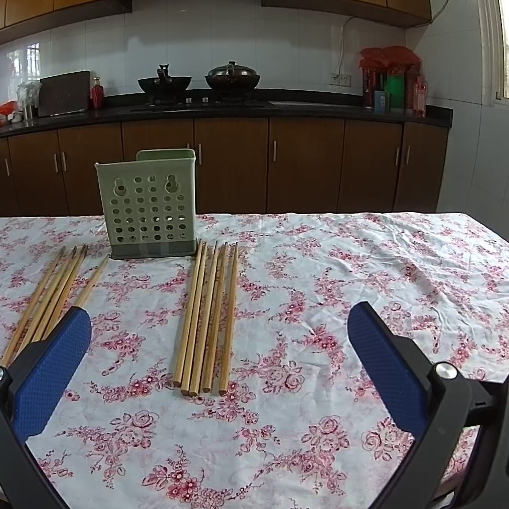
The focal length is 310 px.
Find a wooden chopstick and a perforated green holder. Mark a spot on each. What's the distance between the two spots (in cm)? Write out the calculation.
Wooden chopstick: pixel (233, 281), depth ~ 38.2 cm
Perforated green holder: pixel (146, 194), depth ~ 40.4 cm
Gap across the image ~ 15.8 cm
Depth gap = 40.4 - 38.2 = 2.2 cm
Total distance = sqrt(gap across the image**2 + depth gap**2) = sqrt(15.8**2 + 2.2**2) = 16.0 cm
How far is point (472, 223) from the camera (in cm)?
54.1
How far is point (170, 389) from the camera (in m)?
0.235
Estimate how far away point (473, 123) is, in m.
1.256
